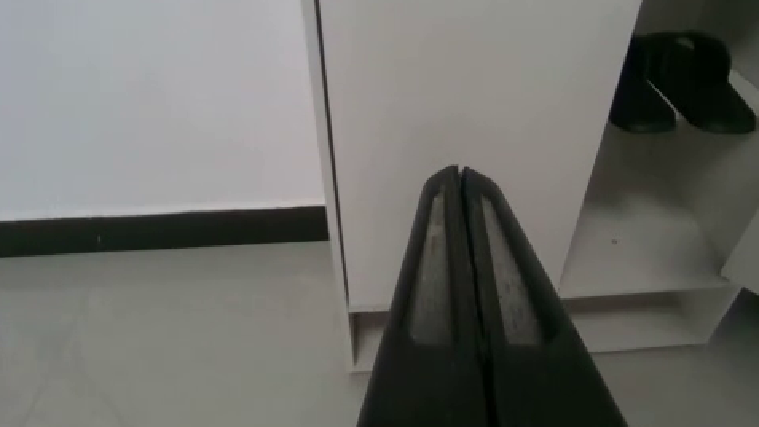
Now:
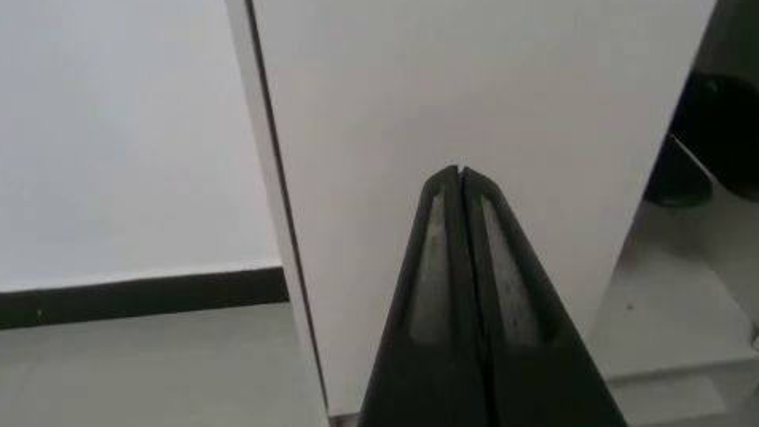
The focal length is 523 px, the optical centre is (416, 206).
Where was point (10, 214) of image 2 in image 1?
[82, 146]
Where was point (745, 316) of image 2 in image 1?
[710, 247]
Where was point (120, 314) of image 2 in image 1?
[167, 244]
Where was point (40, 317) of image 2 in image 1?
[99, 243]
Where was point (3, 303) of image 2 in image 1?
[69, 229]
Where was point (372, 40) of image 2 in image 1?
out of view
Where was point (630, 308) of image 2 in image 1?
[614, 241]
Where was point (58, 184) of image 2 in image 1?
[125, 120]
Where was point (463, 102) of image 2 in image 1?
[471, 18]
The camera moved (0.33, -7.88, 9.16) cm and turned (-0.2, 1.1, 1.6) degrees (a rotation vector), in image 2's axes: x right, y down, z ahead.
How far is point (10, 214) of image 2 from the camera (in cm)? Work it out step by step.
Match in image 1: (82, 146)
Lens distortion: small
Corrected for the turn = (82, 146) rotated by (0.2, -1.1, -1.6) degrees = (66, 153)
Disparity in y = 153 − 214 = -61 px
Pixels from centre = 153 − 206 = -53 px
Depth = (focal length × move down − pixels from centre × move ahead) / disparity = (523 × (-7.88) − (-53) × 9.16) / (-61) = (-4121.24 − (-485.48)) / (-61) = -3635.76 / (-61) = 59.6 cm
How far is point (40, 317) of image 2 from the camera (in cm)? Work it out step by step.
Match in image 1: (99, 243)
Lens distortion: small
Corrected for the turn = (99, 243) rotated by (0.2, -1.1, -1.6) degrees = (86, 251)
Disparity in y = 251 − 317 = -66 px
Pixels from centre = 251 − 206 = 45 px
Depth = (focal length × move down − pixels from centre × move ahead) / disparity = (523 × (-7.88) − 45 × 9.16) / (-66) = (-4121.24 − 412.2) / (-66) = -4533.44 / (-66) = 68.7 cm
